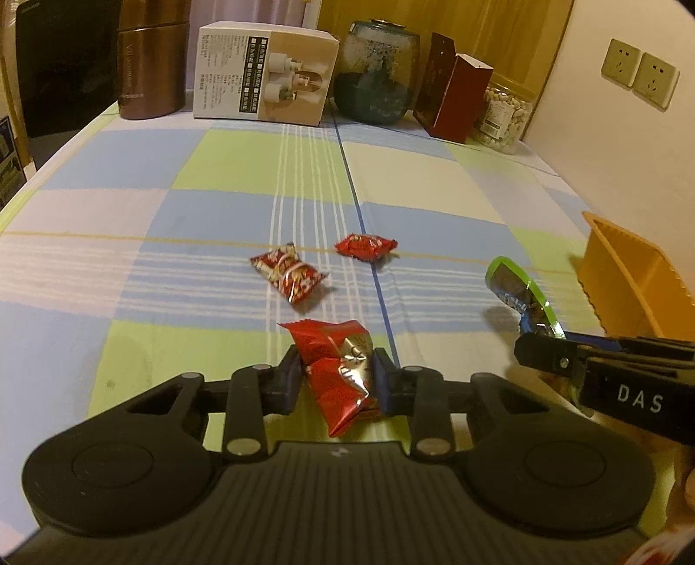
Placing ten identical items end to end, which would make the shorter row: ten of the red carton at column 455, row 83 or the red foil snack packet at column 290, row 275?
The red foil snack packet.

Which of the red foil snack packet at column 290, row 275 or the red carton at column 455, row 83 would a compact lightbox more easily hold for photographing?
The red foil snack packet.

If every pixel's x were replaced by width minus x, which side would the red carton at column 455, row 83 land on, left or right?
Left.

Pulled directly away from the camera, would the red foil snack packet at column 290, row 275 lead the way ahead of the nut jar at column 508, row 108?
No.

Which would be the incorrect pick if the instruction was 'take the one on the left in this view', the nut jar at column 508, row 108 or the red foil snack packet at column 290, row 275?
The nut jar.

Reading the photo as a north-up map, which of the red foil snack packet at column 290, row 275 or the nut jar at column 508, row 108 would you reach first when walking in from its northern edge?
The nut jar.

